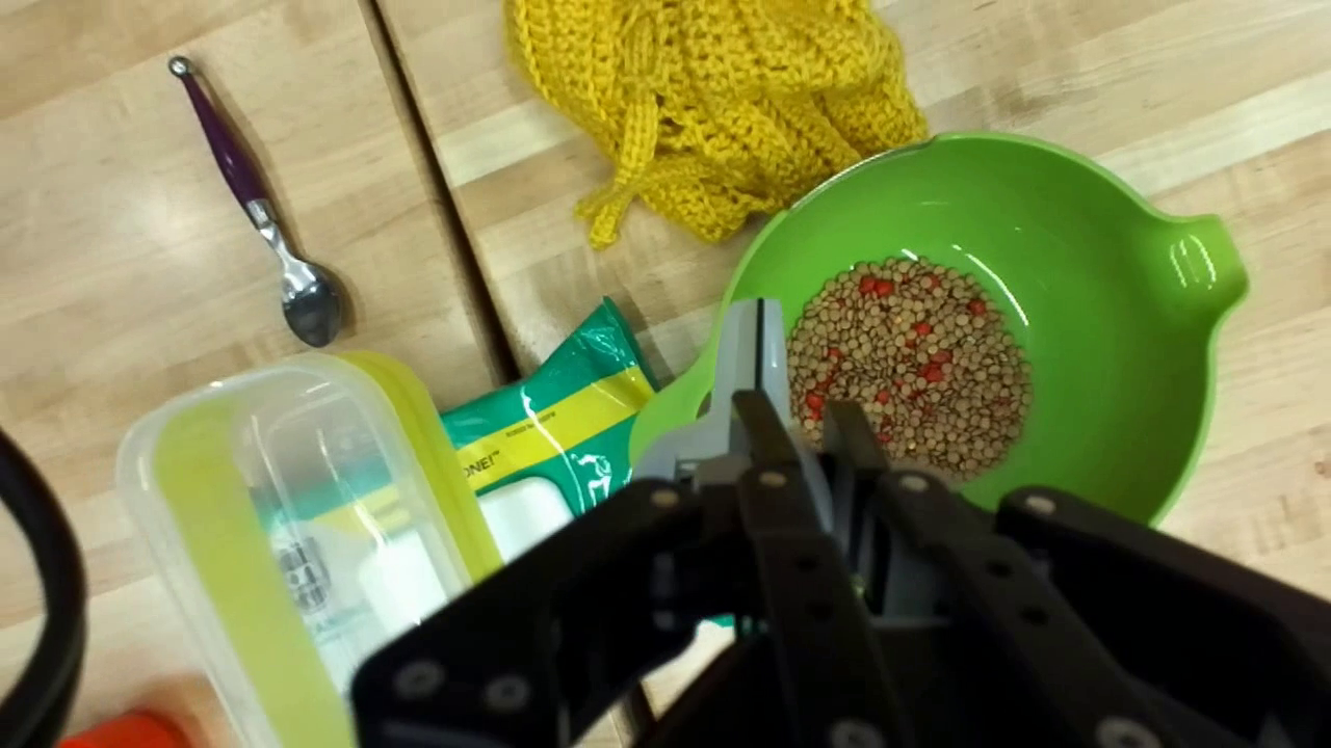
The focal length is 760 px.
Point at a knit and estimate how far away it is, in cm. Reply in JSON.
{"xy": [732, 95], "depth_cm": 31.0}
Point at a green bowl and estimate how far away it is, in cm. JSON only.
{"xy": [1116, 278], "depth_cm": 31.1}
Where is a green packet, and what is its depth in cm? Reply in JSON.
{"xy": [547, 427], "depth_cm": 35.7}
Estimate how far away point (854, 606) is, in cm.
9.1
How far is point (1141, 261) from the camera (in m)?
0.297
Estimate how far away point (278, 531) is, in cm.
36.5
